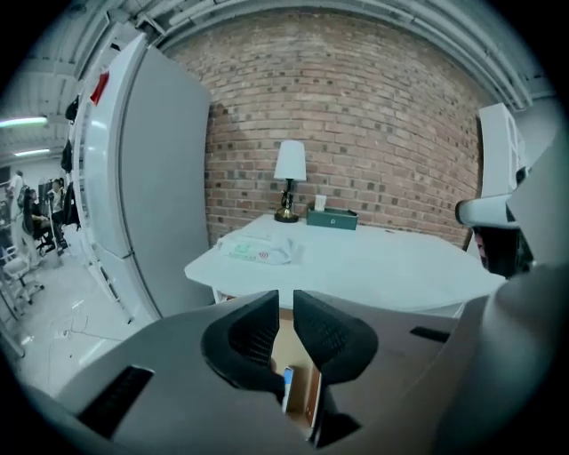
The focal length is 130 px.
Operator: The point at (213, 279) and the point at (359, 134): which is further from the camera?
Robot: The point at (359, 134).
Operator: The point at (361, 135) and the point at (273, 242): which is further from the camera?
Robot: The point at (361, 135).
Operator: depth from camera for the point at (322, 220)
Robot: Approximately 64.5 cm.
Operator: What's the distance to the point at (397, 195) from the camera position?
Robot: Approximately 68.9 cm.
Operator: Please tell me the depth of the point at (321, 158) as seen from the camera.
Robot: Approximately 70.4 cm.
